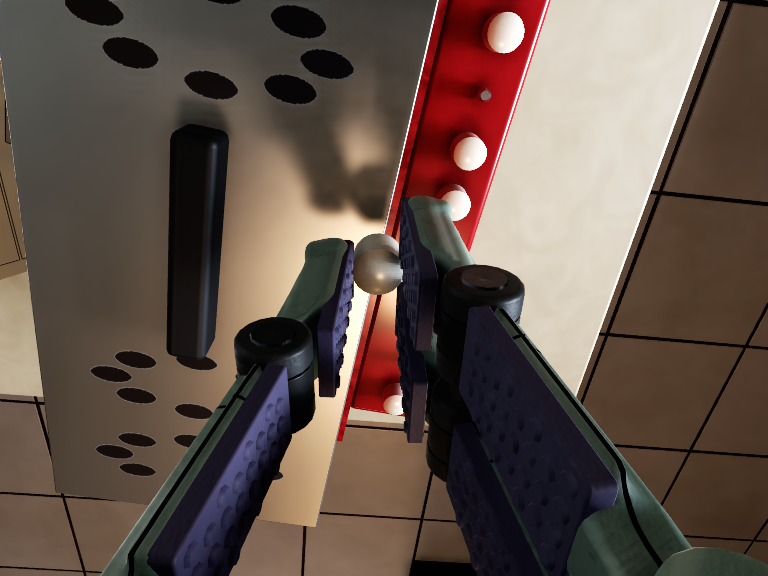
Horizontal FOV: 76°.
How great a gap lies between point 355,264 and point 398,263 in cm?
1.2

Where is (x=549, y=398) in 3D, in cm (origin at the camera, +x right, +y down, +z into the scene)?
(2.1, 1.4, 6.3)

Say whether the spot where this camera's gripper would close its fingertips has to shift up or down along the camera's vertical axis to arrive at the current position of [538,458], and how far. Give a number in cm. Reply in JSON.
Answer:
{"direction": "down", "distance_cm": 1.9}

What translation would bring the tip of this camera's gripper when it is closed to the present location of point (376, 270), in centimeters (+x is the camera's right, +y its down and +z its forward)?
(0.0, -0.7, 1.1)

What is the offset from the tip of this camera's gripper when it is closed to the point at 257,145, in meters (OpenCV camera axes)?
(-0.038, -0.047, 0.026)

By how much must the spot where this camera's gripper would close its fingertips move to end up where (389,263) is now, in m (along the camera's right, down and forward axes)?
(0.004, -0.009, 0.010)

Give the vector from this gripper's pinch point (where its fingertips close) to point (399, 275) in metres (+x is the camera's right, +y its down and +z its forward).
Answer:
(0.007, -0.006, 0.012)

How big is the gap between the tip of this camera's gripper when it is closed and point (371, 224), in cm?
4.6

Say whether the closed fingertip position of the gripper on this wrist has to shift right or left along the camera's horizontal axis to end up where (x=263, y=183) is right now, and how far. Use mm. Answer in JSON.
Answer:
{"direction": "left", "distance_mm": 37}

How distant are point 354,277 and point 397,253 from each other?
0.047 ft

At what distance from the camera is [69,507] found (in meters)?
1.699

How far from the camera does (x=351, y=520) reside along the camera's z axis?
1742 millimetres

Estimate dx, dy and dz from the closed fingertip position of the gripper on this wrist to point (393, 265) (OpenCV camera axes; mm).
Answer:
(5, -9, 10)

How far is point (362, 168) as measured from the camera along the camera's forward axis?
160 mm

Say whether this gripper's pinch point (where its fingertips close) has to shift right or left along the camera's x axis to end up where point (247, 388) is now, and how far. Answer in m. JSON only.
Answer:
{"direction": "left", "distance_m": 0.021}

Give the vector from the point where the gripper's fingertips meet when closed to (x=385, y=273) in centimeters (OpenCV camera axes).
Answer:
(0.3, -0.6, 1.1)

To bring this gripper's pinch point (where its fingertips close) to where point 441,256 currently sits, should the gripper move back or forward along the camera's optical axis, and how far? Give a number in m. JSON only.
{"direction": "back", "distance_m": 0.030}

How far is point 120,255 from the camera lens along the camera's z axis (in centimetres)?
17.4

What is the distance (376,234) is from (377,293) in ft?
0.059

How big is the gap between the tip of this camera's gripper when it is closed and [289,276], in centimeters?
5.8
